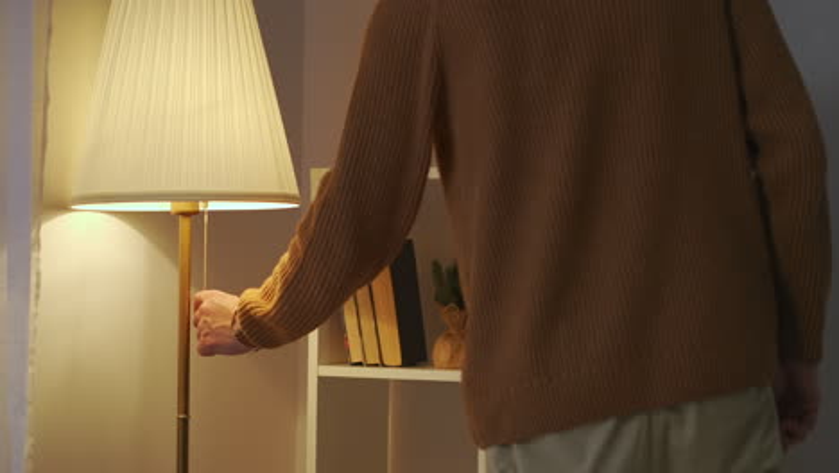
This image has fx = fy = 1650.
1. Can I get the width of the sweater cuff at x=257, y=323 (feet)? Reply in plain English.
Somewhere near 0.3 ft.
2. Tell me how far into the scene the book at x=400, y=310 sits, measured from the camera. Answer in feet. Reply in plain English.
It's 9.9 ft away.
3. Tell me how long the book at x=400, y=310 is, end to end. Answer in feet. Reply in plain English.
close to 0.7 ft
4. Now find how far the sweater cuff at x=257, y=323 is from the book at x=400, y=310. Answer in feet. Reply in plain English.
Approximately 1.7 ft.
5. How long would the golden pineapple ornament at x=450, y=316 be if I held it up to a ruler (feet)? Reply in plain English.
0.6 ft or so.
